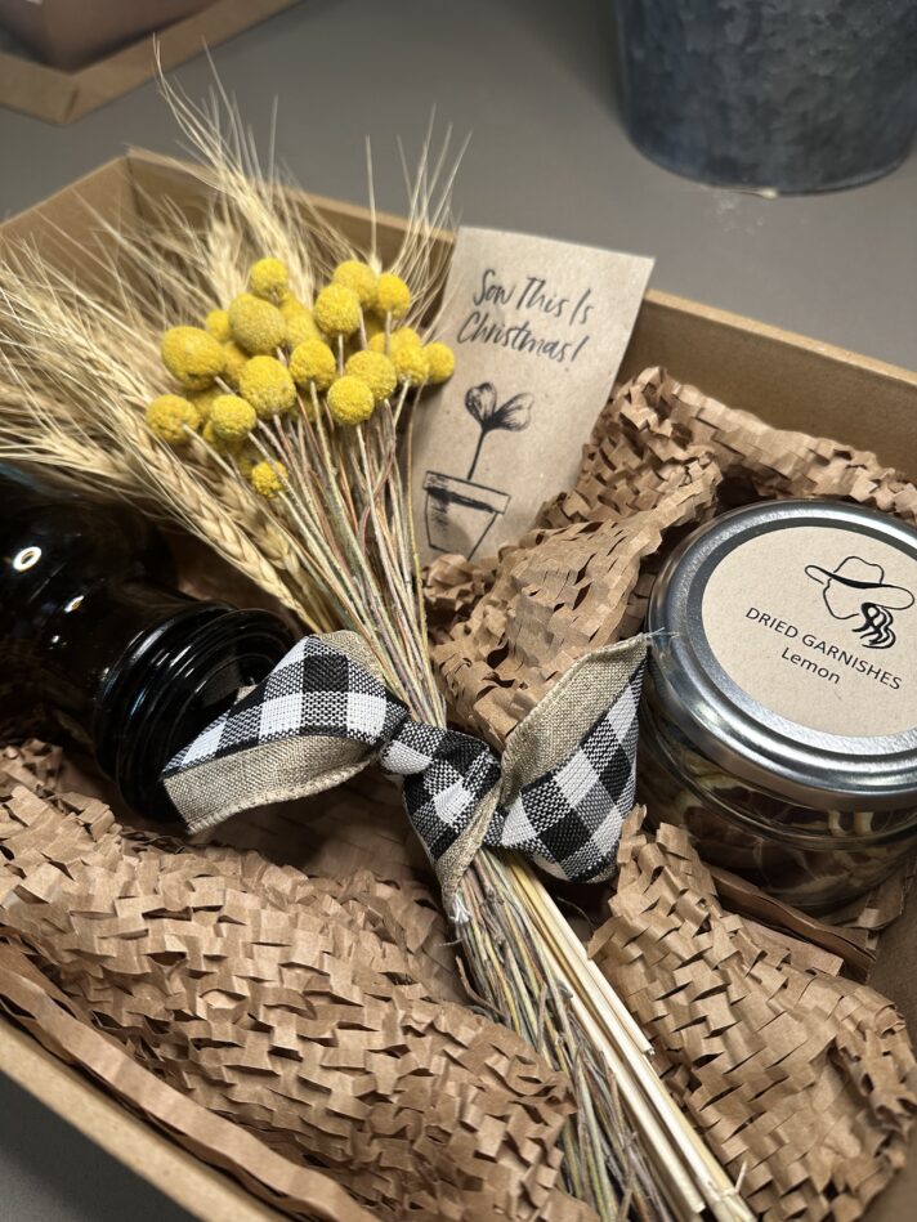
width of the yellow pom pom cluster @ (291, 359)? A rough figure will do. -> approx. 3 inches
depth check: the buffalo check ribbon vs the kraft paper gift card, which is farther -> the kraft paper gift card
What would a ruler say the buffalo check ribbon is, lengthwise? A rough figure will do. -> approx. 5 inches
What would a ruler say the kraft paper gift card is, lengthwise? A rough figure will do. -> approx. 4 inches
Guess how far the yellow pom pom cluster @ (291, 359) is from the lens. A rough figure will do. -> approx. 20 inches
